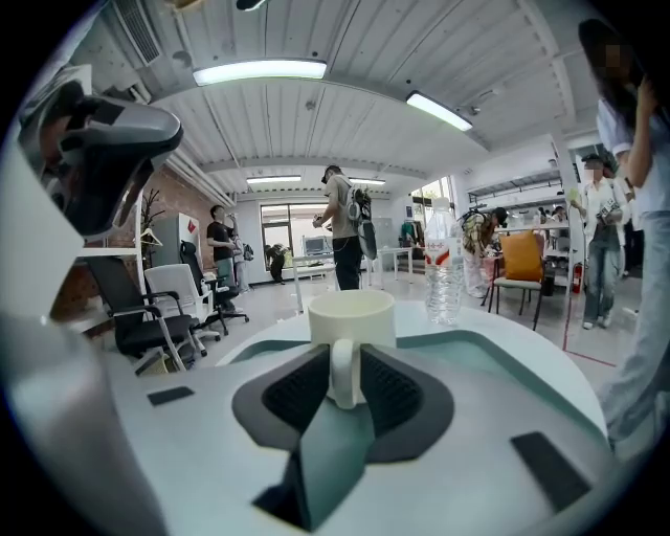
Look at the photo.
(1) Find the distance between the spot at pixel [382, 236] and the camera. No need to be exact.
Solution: 5.5 m
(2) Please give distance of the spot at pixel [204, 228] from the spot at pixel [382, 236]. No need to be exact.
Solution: 5.3 m
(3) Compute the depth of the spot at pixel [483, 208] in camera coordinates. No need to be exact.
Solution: 2.4 m
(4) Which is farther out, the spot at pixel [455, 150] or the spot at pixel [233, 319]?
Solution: the spot at pixel [455, 150]
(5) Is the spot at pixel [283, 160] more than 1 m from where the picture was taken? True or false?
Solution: true
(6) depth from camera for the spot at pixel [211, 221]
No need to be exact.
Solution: 3.4 m
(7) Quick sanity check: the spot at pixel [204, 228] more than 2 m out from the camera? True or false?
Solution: true
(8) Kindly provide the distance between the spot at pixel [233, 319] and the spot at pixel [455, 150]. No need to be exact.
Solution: 5.4 m
